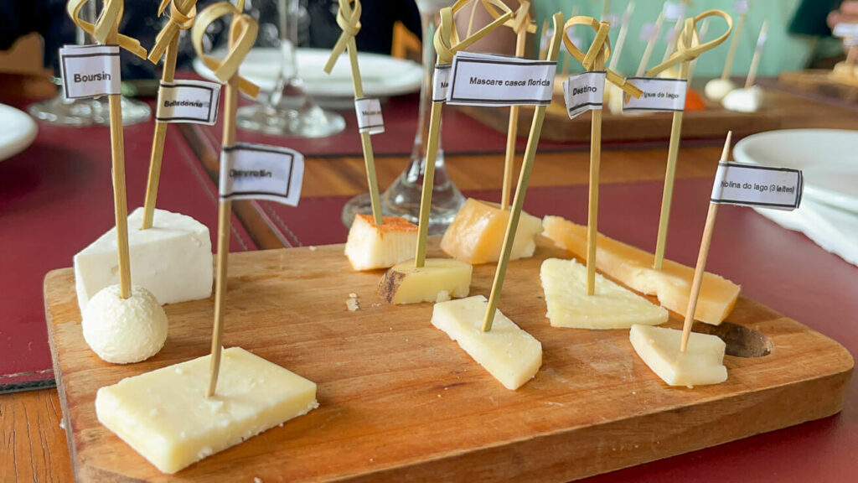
Compute the depth of the orange-rinded cheese slice at pixel (645,273) in camera coordinates. (in inches) Round it. Number only.
Answer:
19
Estimate the distance between the camera and the round cheese ball. (in inches) Round it. Number only.
Answer:
15
For this image, determine the depth of the white cheese cube at pixel (198,418). (in inches) Round it. Number only.
Answer:
14
How far does the skewer with looped top at pixel (622,83) lie from the point of view of this shot in inches? Round it. Number only.
Answer:
17
how much further is the white plate at pixel (340,77) than the surface at (825,231) from the cam
(in inches) Round it. Number only.
Answer:
10
Checking: how far is the wooden serving board at pixel (441,384) from my camera right now in inches? Round it. Number only.
Answer:
15
Let me check the distance from the wooden serving board at pixel (441,384) to the white plate at pixel (340,77). (in inches) Round it. Number only.
Answer:
19
